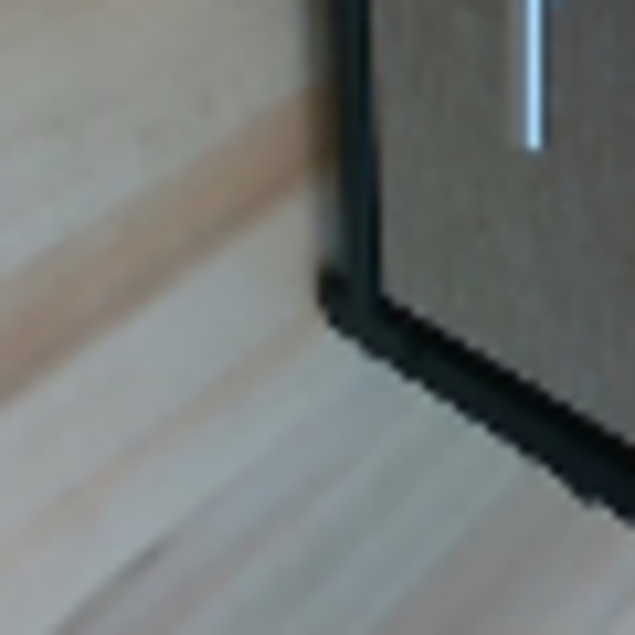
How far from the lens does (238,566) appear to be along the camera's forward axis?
21.60 inches

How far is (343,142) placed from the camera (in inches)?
20.22

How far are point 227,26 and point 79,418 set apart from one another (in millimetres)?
120

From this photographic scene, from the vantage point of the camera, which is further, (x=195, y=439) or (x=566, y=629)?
(x=566, y=629)

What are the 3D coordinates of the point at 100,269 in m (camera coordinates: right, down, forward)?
(-0.077, -0.013, 0.468)

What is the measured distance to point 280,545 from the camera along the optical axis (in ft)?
1.851

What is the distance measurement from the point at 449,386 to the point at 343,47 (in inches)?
4.23

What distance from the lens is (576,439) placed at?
48.1 centimetres

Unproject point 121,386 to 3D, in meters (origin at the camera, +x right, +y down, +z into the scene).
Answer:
(-0.072, 0.019, 0.486)

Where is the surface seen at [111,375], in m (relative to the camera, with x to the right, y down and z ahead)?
(-0.075, 0.016, 0.481)

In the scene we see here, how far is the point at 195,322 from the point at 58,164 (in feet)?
0.266

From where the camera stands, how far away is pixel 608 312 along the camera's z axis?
0.459 metres

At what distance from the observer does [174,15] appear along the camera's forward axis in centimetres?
46.6

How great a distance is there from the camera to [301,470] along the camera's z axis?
564 millimetres

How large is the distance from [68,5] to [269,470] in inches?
7.12

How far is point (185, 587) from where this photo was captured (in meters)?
0.530

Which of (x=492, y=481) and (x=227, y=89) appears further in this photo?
(x=492, y=481)

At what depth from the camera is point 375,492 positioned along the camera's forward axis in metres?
0.602

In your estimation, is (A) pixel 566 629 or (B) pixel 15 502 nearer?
(B) pixel 15 502

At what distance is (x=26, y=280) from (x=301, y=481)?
16.1 cm
